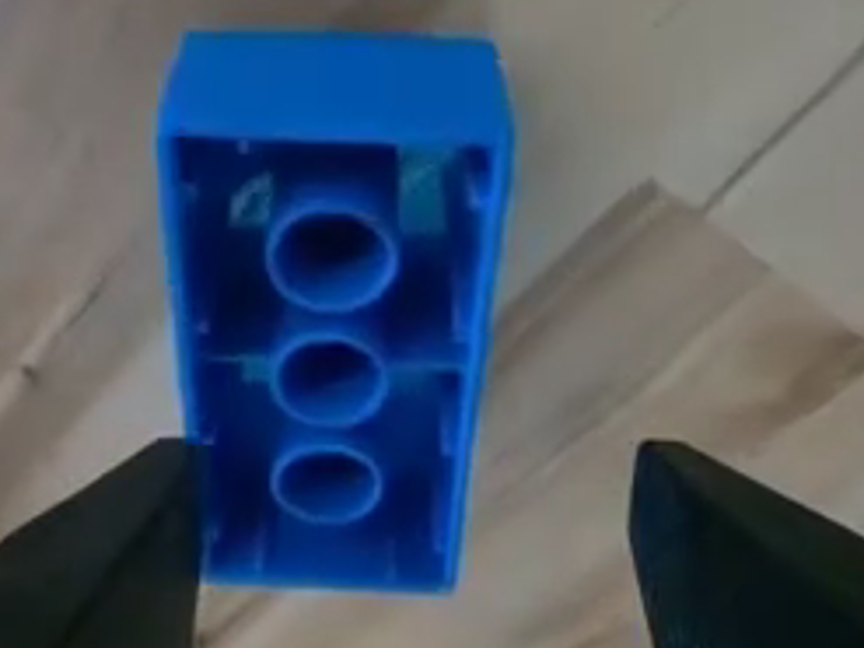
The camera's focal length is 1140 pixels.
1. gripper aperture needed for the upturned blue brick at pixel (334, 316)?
Best guess: 3.2 cm.
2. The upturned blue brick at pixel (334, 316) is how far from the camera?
Close to 11.6 cm.
